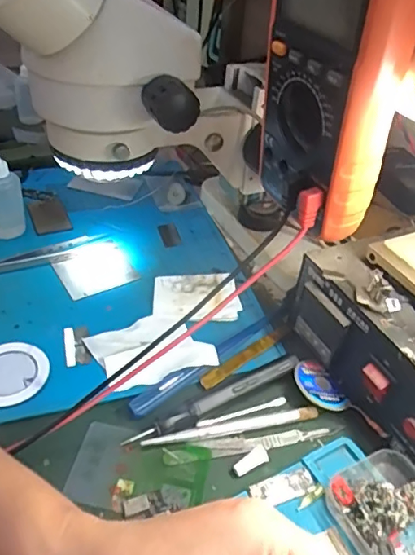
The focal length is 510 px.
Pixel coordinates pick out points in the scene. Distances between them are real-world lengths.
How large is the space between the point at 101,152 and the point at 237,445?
0.748ft

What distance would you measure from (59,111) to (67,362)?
18.8 cm

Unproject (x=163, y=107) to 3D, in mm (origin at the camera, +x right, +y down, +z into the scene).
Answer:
(-28, -110, 322)

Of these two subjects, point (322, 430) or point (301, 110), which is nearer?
point (301, 110)

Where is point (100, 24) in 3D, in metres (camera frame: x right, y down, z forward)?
(-0.063, -0.148, 0.287)

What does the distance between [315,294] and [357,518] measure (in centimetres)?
14.5

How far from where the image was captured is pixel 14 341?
41.0cm

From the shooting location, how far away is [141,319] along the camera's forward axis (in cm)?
43.2

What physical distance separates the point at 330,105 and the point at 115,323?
0.251 m

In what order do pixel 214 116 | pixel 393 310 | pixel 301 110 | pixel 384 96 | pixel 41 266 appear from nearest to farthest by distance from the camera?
pixel 384 96, pixel 301 110, pixel 393 310, pixel 214 116, pixel 41 266

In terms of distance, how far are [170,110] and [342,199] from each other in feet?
0.405

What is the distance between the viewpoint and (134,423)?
368 mm

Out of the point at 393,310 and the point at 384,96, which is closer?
the point at 384,96

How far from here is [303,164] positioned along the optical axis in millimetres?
307

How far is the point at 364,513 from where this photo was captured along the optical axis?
31.6 centimetres

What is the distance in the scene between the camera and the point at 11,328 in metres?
0.420

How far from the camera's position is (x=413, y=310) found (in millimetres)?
348

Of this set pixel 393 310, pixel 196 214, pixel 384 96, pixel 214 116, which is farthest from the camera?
pixel 196 214

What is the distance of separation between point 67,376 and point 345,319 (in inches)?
8.20

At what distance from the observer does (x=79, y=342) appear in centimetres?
41.5

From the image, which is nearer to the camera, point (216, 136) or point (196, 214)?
point (216, 136)

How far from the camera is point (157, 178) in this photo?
1.970ft

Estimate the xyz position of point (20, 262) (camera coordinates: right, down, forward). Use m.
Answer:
(-0.174, -0.014, 0.473)
